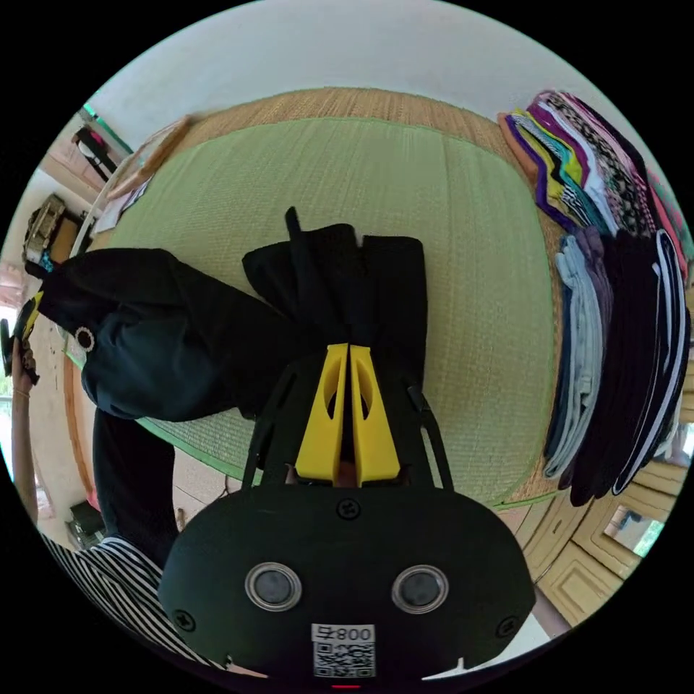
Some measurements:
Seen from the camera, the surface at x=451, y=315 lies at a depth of 0.246 m.
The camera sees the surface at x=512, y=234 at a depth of 0.248 m.
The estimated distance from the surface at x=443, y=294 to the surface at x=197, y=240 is 0.431 m.
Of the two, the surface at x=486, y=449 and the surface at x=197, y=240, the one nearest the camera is the surface at x=486, y=449.
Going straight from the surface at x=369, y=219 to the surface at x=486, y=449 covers 0.376 m.
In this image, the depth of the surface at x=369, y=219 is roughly 0.260 m.
